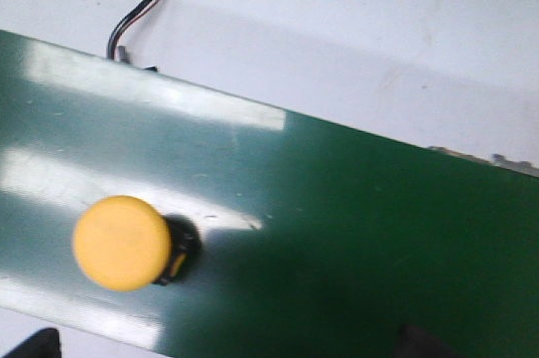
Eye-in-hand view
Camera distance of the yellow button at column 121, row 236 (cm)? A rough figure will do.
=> 18 cm.
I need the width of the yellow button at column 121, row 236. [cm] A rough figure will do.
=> Around 4 cm, I'd say.
